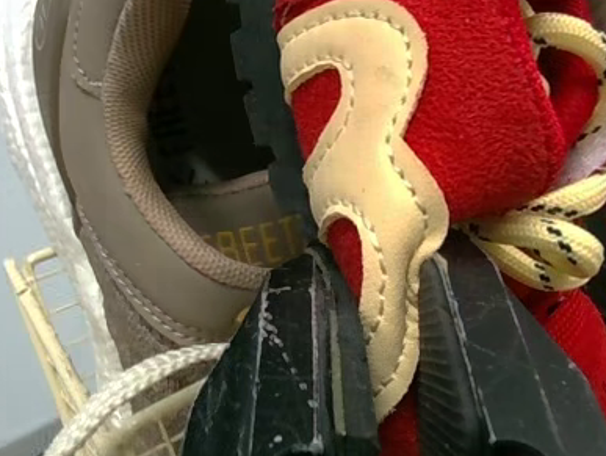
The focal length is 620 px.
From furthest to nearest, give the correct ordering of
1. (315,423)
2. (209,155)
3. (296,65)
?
1. (209,155)
2. (296,65)
3. (315,423)

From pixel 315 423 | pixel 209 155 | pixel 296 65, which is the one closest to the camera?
pixel 315 423

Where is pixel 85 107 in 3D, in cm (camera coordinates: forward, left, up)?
(12.0, 4.2, 2.4)

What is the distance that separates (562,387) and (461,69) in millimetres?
42

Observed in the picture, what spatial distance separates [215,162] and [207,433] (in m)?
0.089

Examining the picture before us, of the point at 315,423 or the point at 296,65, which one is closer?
the point at 315,423

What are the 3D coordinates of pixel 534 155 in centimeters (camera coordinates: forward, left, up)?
(8.1, -3.1, 1.0)

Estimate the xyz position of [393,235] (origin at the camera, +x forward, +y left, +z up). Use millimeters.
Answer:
(82, -12, -1)

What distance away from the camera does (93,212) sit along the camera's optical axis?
126 mm

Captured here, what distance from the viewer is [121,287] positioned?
0.128 metres

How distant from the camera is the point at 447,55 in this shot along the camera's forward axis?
8.3 centimetres

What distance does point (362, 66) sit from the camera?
0.089 meters

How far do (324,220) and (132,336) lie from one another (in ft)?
0.201

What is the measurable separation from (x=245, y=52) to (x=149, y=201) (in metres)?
0.034

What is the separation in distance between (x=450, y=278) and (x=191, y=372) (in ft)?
0.220

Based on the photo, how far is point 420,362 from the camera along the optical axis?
78 mm

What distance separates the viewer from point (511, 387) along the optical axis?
63 mm

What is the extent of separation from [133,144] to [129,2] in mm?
27

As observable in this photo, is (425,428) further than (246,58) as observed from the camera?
No

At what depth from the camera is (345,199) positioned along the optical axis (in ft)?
0.283

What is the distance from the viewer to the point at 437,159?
3.26 inches

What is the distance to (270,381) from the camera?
0.065 meters
